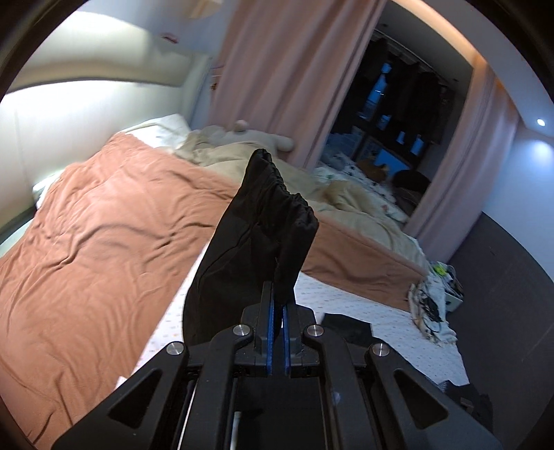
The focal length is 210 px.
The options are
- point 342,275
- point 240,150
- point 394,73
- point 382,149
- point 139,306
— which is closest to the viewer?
point 139,306

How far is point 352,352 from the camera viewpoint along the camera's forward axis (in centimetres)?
6.9

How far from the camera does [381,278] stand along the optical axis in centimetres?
78.6

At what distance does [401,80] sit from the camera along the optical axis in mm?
1286

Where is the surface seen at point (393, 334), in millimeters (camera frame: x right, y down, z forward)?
(418, 351, 609)

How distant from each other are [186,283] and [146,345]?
7.75 inches

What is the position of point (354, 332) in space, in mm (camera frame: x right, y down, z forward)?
(229, 280, 538)

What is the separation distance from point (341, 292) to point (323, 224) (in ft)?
0.81

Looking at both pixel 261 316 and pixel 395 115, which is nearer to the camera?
pixel 261 316

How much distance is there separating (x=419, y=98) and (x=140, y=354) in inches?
89.56

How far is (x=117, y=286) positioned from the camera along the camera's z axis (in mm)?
382

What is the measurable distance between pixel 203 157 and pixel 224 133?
1.667 feet

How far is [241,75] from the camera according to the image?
1.11m

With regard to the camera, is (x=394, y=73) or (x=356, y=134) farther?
(x=356, y=134)

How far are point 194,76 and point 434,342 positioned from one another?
1920 millimetres

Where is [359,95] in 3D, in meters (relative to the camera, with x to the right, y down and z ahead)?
(0.688, -1.117, 1.361)

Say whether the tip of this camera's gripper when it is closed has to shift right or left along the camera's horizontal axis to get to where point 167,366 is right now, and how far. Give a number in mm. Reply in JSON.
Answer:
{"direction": "left", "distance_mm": 35}

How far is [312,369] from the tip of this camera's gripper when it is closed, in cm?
6.8

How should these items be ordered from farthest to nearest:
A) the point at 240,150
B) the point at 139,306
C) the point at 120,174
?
the point at 240,150
the point at 120,174
the point at 139,306

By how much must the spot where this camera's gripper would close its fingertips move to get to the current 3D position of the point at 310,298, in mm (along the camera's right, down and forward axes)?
(112, 157, 495)

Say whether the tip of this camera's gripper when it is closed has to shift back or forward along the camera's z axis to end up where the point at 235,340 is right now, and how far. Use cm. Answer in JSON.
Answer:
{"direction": "back", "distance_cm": 5.8}

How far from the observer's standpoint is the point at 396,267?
80.1 centimetres

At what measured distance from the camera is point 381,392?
0.154 feet

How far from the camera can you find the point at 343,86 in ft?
3.48

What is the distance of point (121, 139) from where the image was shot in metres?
0.62

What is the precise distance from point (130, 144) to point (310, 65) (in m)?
1.09

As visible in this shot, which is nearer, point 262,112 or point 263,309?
point 263,309
